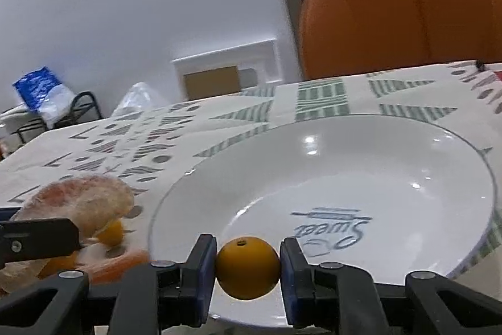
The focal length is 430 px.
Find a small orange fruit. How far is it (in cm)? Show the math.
Location: (246, 262)
Endpoints: (248, 236), (248, 299)
Span in the image = 299 - 236 = 63 px
Actual span: about 1.9 cm
Distance from the camera = focal length * actual span / span in the image = 430 * 1.9 / 63 = 13.0 cm
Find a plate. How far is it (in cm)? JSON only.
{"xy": [389, 195], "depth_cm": 27.3}
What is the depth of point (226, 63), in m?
1.781
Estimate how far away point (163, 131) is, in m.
0.500
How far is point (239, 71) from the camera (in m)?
1.787
